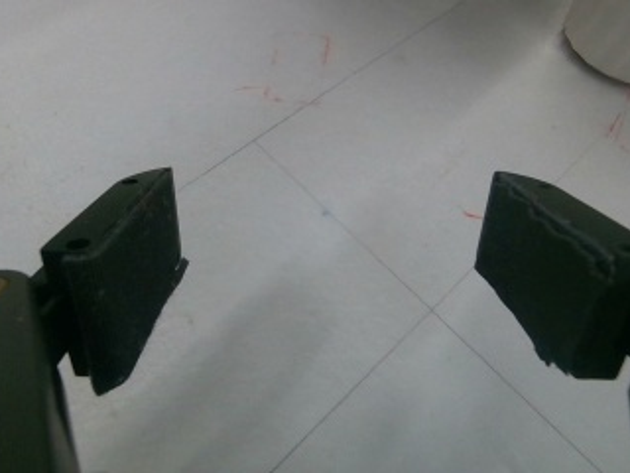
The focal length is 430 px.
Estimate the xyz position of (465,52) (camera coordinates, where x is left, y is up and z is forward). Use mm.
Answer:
(-69, 85, 199)

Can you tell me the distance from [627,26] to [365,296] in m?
0.15

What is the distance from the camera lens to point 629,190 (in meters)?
0.17

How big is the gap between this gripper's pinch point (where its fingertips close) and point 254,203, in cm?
5.5

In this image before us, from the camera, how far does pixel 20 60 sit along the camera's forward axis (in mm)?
182

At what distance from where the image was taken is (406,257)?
0.15 m

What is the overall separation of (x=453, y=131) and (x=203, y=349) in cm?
12.9

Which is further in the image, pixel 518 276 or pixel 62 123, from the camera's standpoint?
pixel 62 123

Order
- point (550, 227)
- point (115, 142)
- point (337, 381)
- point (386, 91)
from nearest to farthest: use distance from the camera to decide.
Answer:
1. point (550, 227)
2. point (337, 381)
3. point (115, 142)
4. point (386, 91)

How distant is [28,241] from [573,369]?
0.16 meters

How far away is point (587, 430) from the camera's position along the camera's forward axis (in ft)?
0.42

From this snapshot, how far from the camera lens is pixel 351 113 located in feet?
0.59

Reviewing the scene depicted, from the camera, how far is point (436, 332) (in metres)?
0.14

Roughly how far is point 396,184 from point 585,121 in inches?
3.58

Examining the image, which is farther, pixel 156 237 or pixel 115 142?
pixel 115 142

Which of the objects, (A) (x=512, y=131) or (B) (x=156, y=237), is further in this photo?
(A) (x=512, y=131)

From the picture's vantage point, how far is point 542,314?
0.277 feet

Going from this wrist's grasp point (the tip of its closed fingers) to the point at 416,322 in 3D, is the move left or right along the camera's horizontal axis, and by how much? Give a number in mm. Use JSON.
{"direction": "right", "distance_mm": 32}

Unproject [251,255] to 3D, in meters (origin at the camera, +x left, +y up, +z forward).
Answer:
(0.022, -0.006, 0.148)

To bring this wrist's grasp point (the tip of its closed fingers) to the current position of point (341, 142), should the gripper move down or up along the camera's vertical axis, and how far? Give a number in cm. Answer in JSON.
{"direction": "up", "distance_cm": 3.3}

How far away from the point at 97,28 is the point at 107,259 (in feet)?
0.56

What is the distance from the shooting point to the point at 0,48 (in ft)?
0.61

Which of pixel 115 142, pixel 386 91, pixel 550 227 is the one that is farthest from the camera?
pixel 386 91

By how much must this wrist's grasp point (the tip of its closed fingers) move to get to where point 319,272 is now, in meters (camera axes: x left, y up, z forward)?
(0.000, -0.017, 0.039)

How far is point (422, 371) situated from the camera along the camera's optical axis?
133 millimetres

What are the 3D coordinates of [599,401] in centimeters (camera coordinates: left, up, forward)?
(-8.7, -5.0, 13.2)

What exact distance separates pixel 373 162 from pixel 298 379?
0.09 metres
